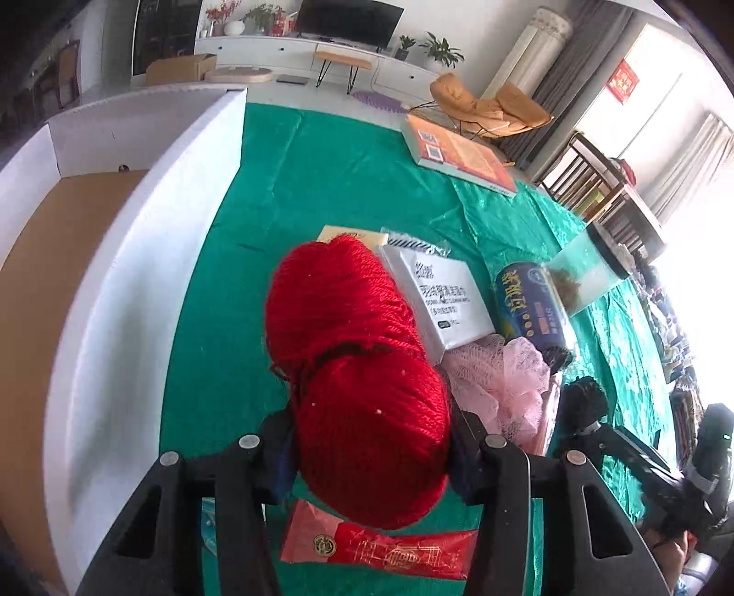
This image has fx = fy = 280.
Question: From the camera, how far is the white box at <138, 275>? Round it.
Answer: Roughly 10 cm.

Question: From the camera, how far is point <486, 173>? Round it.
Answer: Roughly 42 cm.

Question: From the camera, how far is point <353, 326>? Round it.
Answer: Roughly 11 cm.

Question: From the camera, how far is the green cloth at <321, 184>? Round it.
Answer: Roughly 29 cm.

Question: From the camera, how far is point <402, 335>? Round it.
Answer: Roughly 11 cm.

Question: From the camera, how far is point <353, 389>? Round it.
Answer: Roughly 9 cm.

